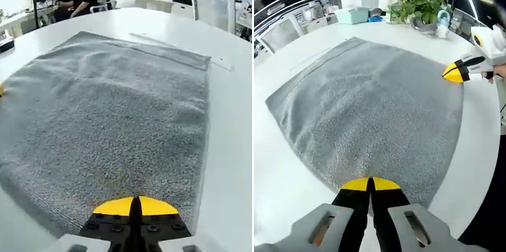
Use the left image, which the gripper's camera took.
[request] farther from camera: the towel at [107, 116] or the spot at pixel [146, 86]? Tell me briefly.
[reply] Farther: the spot at pixel [146, 86]
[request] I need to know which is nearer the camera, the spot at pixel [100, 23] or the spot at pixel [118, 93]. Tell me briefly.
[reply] Looks like the spot at pixel [118, 93].
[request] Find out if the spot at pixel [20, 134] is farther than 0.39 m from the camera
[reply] No.
